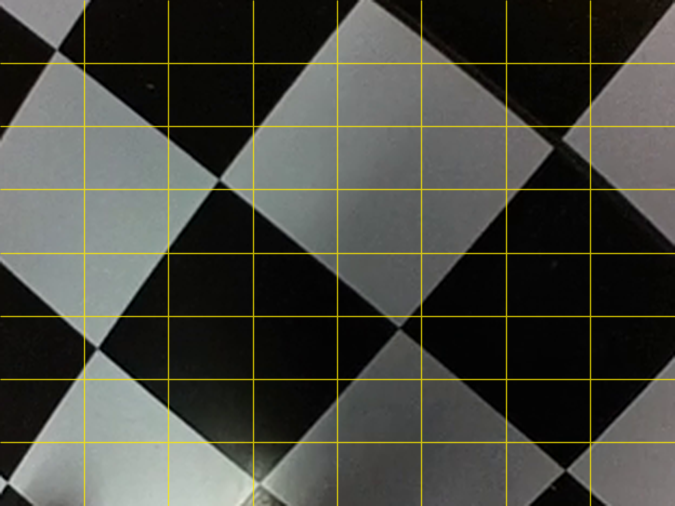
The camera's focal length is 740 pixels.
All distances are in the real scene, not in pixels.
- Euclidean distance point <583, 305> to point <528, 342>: 0.9 cm
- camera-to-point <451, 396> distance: 10.0 cm
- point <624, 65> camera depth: 9.0 cm
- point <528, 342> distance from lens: 9.7 cm
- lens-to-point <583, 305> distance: 9.5 cm
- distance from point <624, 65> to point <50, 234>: 8.3 cm
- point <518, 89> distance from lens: 9.3 cm
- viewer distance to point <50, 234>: 10.4 cm
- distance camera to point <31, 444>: 11.0 cm
